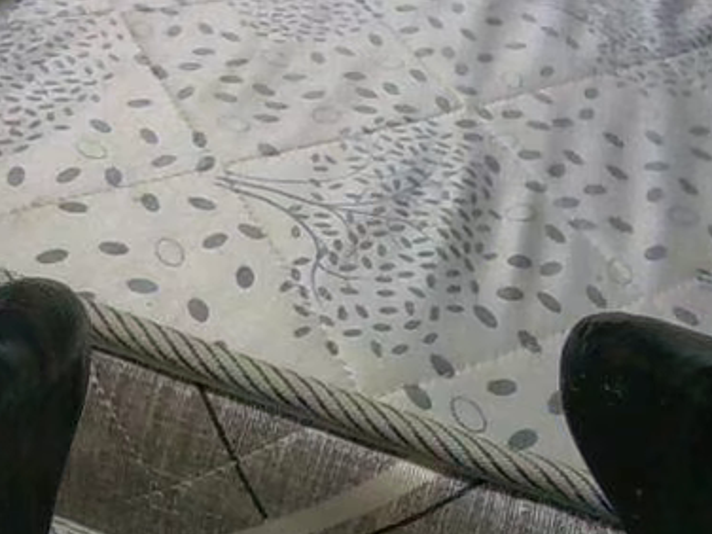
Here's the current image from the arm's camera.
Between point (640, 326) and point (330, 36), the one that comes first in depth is point (640, 326).
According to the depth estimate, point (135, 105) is 0.268 m from the camera.
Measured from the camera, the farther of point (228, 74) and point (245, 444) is point (228, 74).
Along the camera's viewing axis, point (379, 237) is 0.245 m out.
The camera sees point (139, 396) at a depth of 0.199 m.
